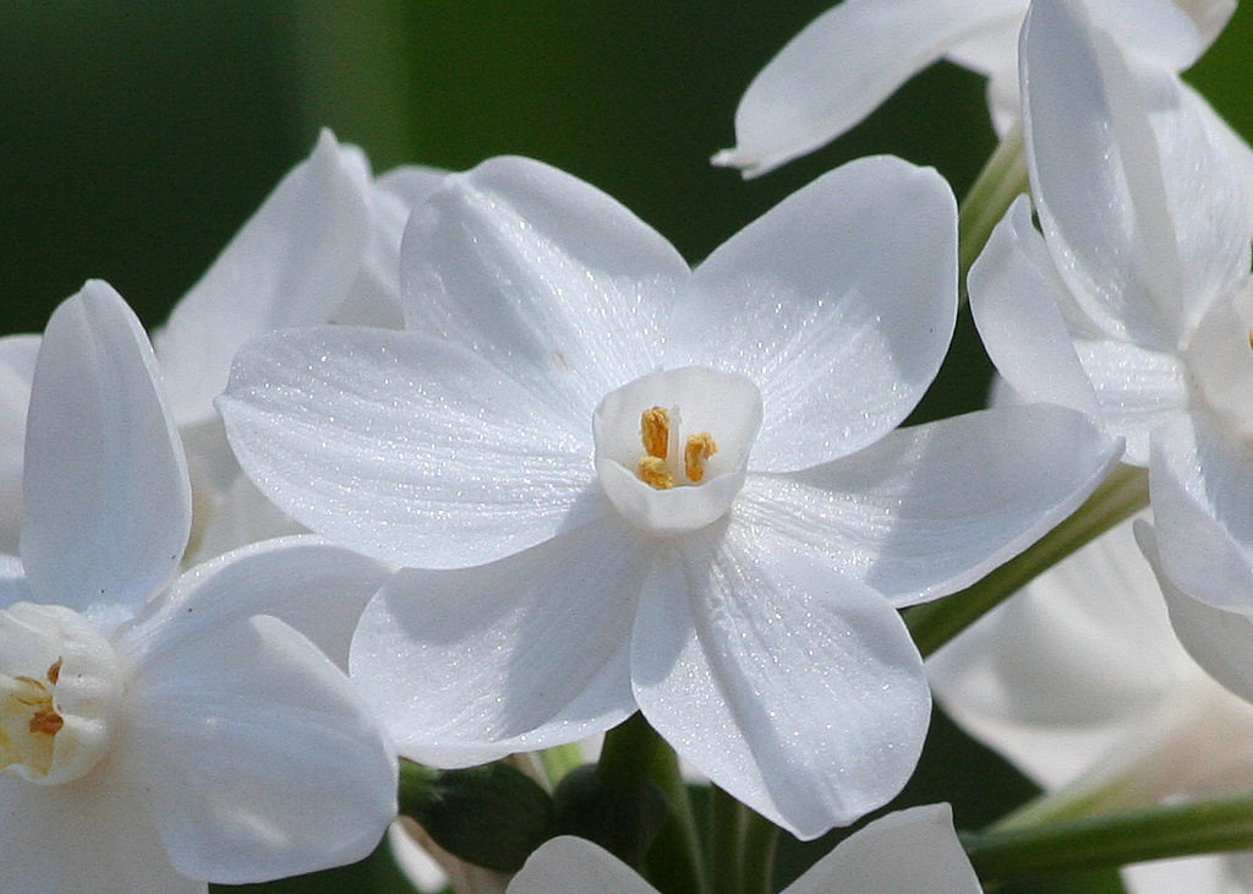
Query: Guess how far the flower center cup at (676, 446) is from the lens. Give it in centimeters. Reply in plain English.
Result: The camera is separated from the flower center cup at (676, 446) by 12.0 centimeters.
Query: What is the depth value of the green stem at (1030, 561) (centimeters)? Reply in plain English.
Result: The green stem at (1030, 561) appears at a camera distance of 12.5 centimeters.
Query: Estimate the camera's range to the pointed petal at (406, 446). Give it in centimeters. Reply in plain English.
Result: The distance between the camera and the pointed petal at (406, 446) comes out to 11.7 centimeters.
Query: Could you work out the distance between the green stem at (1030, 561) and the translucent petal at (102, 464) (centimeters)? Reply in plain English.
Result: In the real scene, the green stem at (1030, 561) and the translucent petal at (102, 464) are separated by 4.1 centimeters, point to point.
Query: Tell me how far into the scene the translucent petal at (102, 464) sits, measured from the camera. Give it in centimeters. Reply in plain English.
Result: In camera coordinates, the translucent petal at (102, 464) has a depth of 11.6 centimeters.
